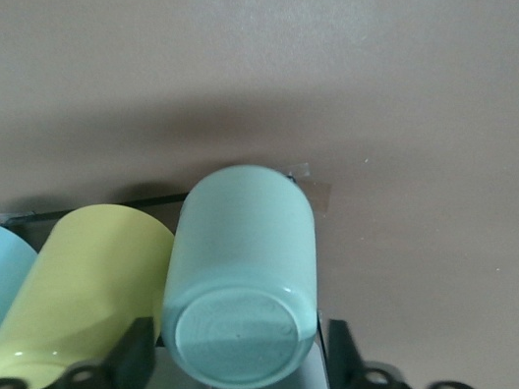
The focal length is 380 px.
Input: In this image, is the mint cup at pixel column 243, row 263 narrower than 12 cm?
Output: yep
